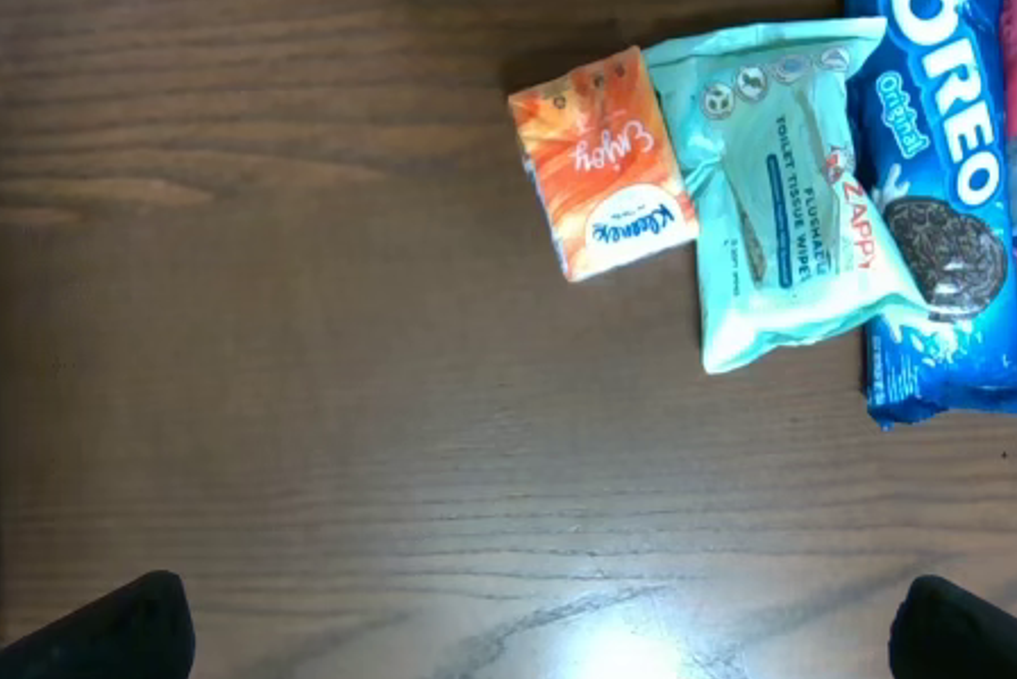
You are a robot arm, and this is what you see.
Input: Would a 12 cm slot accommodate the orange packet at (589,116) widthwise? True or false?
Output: true
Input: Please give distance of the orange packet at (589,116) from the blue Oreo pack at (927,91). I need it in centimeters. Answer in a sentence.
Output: The distance from the orange packet at (589,116) to the blue Oreo pack at (927,91) is 11.8 cm.
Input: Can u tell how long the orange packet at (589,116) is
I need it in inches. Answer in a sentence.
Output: In the real world, the longest dimension of the orange packet at (589,116) is about 2.9 in.
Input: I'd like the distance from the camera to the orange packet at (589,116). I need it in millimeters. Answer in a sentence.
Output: The orange packet at (589,116) is at a depth of 271 mm.
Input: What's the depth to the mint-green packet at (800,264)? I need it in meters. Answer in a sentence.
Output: Seen from the camera, the mint-green packet at (800,264) lies at a depth of 0.258 m.
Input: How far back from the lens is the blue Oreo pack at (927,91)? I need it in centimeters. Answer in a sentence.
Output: The distance from the camera to the blue Oreo pack at (927,91) is 25.5 cm.
